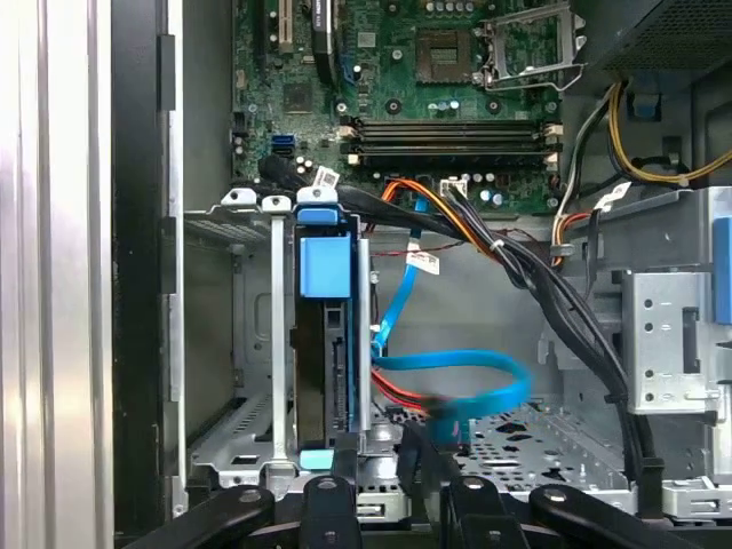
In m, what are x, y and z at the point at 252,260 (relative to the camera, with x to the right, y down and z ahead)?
(-0.086, -0.015, 0.351)

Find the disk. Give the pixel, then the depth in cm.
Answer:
(325, 378), 20.2 cm

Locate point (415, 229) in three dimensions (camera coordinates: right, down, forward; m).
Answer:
(0.034, -0.033, 0.296)

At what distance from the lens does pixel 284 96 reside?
1.107 feet

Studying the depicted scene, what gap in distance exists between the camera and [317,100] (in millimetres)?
338

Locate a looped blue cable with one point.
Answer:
(458, 372)

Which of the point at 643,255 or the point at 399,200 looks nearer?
the point at 643,255

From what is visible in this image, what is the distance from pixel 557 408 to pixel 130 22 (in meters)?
0.355

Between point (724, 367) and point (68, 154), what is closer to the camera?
point (724, 367)

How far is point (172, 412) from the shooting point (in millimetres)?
187

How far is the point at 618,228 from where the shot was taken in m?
0.260

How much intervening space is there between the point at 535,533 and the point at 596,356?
0.144m

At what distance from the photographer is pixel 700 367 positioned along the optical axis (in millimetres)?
192

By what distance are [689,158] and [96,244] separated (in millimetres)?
467

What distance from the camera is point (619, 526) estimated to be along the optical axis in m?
0.099

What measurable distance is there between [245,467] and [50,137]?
32.0 centimetres

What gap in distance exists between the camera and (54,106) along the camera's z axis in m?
0.358

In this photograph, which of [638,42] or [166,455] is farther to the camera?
[638,42]

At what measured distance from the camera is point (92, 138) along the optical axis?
358 millimetres
